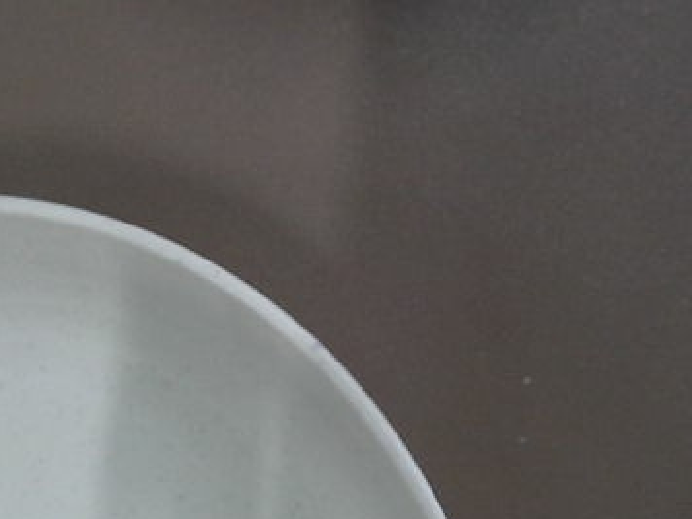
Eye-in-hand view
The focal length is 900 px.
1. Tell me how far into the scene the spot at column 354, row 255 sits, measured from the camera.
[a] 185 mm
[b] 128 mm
[a] 185 mm
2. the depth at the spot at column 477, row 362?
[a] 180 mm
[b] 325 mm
[a] 180 mm
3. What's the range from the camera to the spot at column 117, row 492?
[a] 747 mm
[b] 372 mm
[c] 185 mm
[c] 185 mm
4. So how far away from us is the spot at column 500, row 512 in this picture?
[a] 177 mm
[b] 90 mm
[a] 177 mm
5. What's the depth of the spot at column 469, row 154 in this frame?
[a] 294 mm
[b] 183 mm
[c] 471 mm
[b] 183 mm
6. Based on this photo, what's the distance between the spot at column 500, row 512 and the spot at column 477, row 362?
30 mm
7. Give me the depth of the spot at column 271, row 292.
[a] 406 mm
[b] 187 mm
[b] 187 mm
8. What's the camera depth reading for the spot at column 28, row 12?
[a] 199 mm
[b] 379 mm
[a] 199 mm
